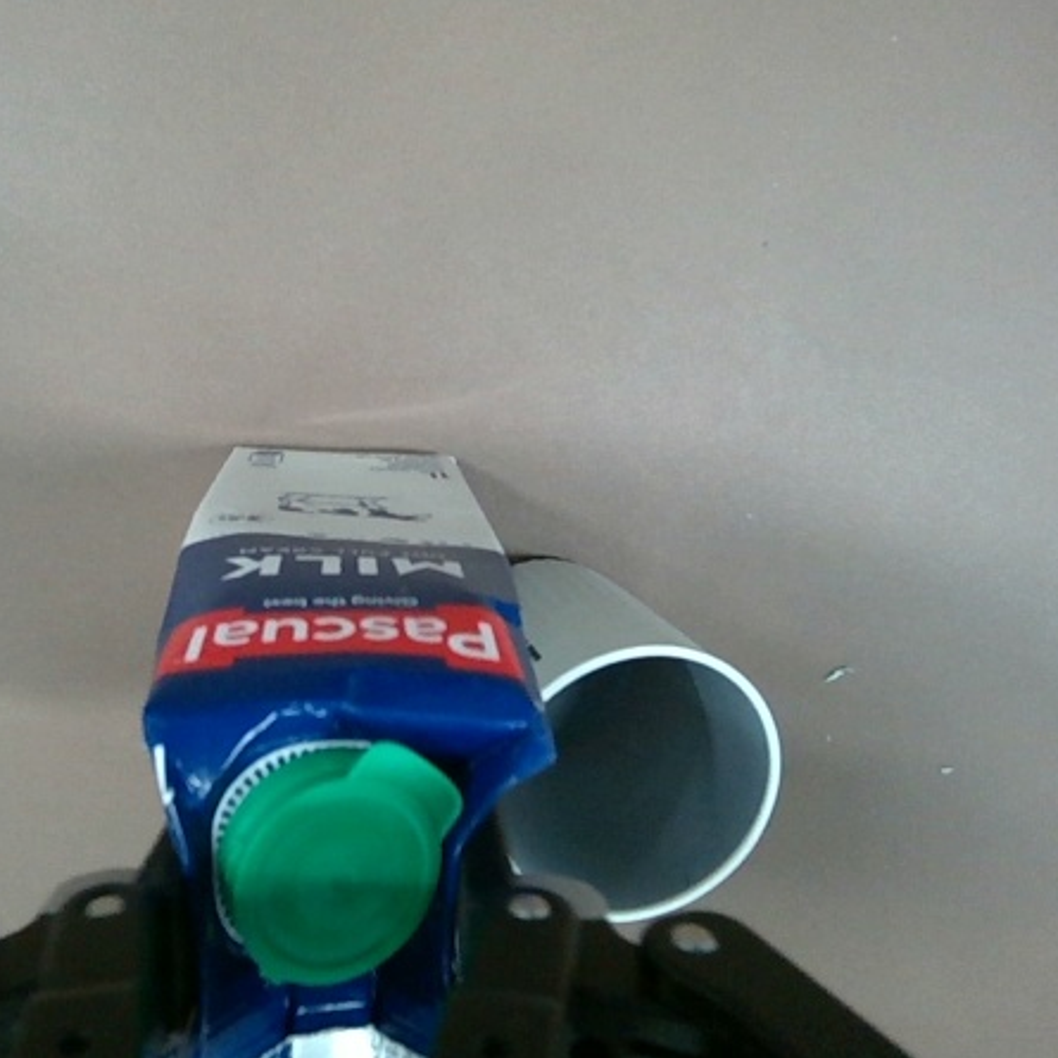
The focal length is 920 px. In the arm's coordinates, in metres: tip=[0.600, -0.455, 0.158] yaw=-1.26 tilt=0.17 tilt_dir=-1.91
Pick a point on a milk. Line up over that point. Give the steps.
Milk: at (345, 657)
Spot straight below the gripper: (339, 869)
Offset right in the image ≈ 0.002 m
Offset up in the image ≈ 0.048 m
Image right, in the arm's axes = (cos(yaw), sin(yaw)) = (cos(-1.26), sin(-1.26)) = (0.306, -0.952)
Image up, in the arm's axes = (-sin(yaw), cos(yaw)) = (0.952, 0.306)
Move = offset right × image right + offset up × image up = 0.002 × (0.306, -0.952) + 0.048 × (0.952, 0.306) = (0.046, 0.013) m
New position = tip + move = (0.600, -0.455) + (0.046, 0.013) = (0.646, -0.442) m
Length of the move = √(0.046² + 0.013²) = 0.048 m
Lined up before moving (within 0.02 m)? 0.048 ≥ 0.02, so no
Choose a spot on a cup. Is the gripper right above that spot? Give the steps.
Cup: at (652, 761)
Spot straight below the gripper: (339, 869)
Offset right in the image ≈ 0.098 m
Offset up in the image ≈ -0.029 m, after correcting for the viewing angle (in raw pixels, the point is above the landing spot)
Image right, in the arm's axes = (cos(yaw), sin(yaw)) = (cos(-1.26), sin(-1.26)) = (0.306, -0.952)
Image up, in the arm's axes = (-sin(yaw), cos(yaw)) = (0.952, 0.306)
Move = offset right × image right + offset up × image up = 0.098 × (0.306, -0.952) + (-0.029) × (0.952, 0.306) = (0.002, -0.102) m
New position = tip + move = (0.600, -0.455) + (0.002, -0.102) = (0.602, -0.557) m
Length of the move = √(0.002² + (-0.102)²) = 0.102 m
Lined up (within 0.02 m)? 0.102 ≥ 0.02, so no
